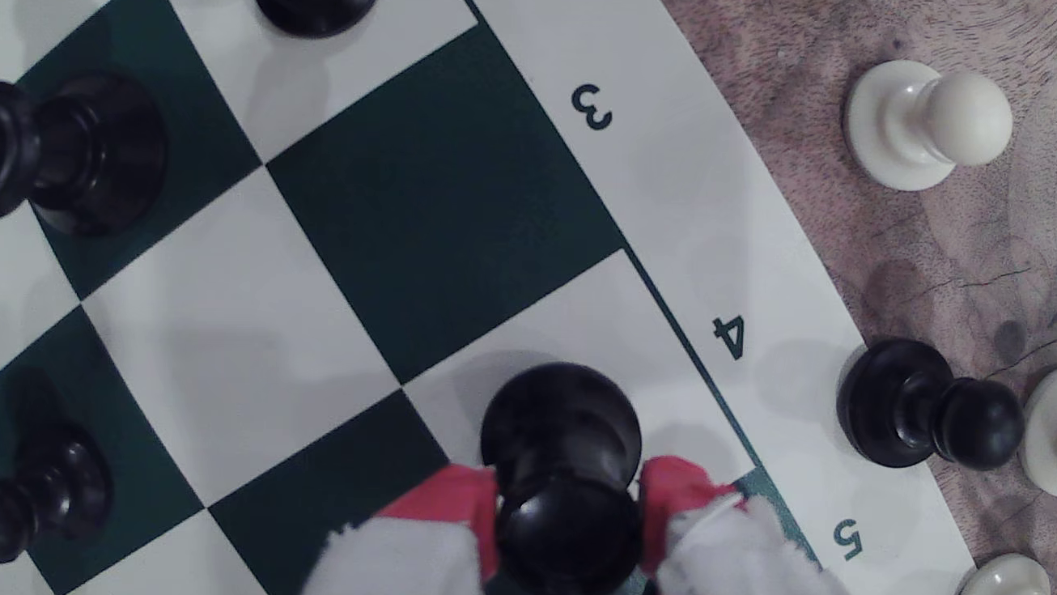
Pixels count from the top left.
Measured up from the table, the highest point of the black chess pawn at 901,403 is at 3.1 centimeters.
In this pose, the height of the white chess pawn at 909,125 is 3.0 centimeters.
